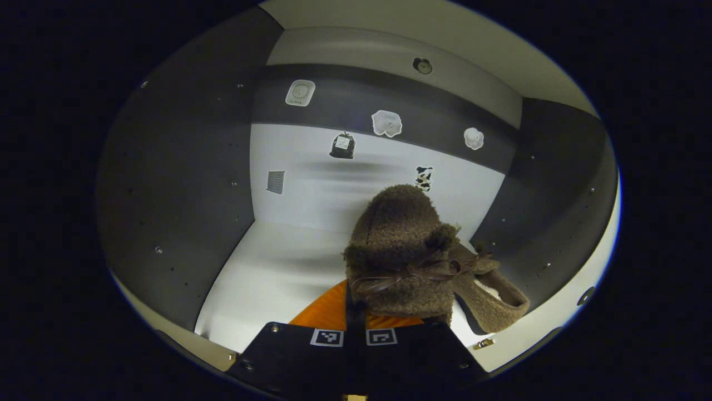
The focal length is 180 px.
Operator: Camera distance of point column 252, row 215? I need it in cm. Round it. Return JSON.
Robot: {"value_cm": 28}
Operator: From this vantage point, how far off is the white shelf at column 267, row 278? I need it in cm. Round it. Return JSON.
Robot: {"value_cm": 20}
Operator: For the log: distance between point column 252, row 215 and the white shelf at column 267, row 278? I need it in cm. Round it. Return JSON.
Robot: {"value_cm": 14}
